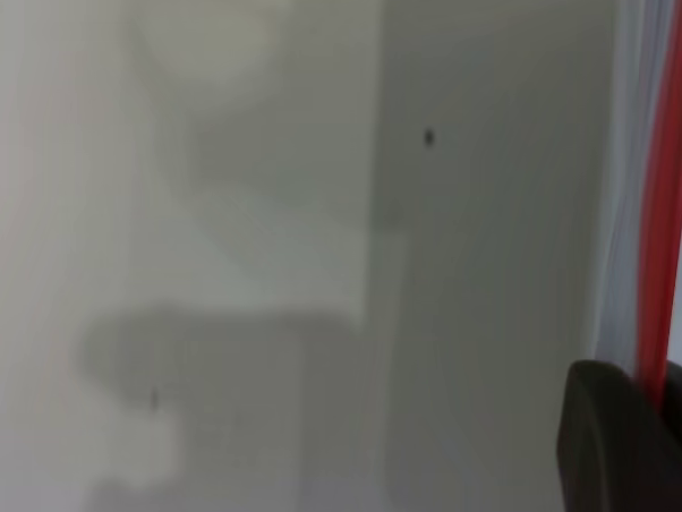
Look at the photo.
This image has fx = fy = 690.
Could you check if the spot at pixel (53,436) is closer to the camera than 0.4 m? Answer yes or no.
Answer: Yes.
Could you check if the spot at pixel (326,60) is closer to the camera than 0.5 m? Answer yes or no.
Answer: Yes.
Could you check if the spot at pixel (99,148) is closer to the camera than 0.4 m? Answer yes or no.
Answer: Yes.
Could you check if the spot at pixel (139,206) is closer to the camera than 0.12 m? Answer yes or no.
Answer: No.
